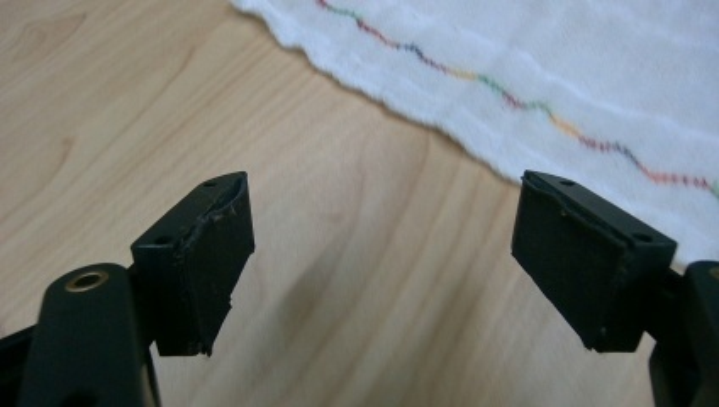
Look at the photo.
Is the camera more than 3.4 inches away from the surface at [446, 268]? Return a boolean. true
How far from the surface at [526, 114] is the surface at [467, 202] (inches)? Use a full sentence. The 3D distance between the surface at [467, 202] and the surface at [526, 114] comes to 1.9 inches.
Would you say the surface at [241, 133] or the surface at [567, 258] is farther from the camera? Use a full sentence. Out of the surface at [241, 133] and the surface at [567, 258], the one further from the camera is the surface at [241, 133].
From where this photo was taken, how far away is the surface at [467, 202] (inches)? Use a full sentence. The z-distance from the camera to the surface at [467, 202] is 5.1 inches.
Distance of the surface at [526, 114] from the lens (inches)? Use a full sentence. Along the camera's viewing axis, the surface at [526, 114] is 5.8 inches out.
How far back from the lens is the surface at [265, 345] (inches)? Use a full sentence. Measured from the camera, the surface at [265, 345] is 4.4 inches away.
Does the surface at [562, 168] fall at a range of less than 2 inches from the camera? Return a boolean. false
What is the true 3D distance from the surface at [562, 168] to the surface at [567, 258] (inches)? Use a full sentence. The distance separating the surface at [562, 168] and the surface at [567, 258] is roughly 2.6 inches.
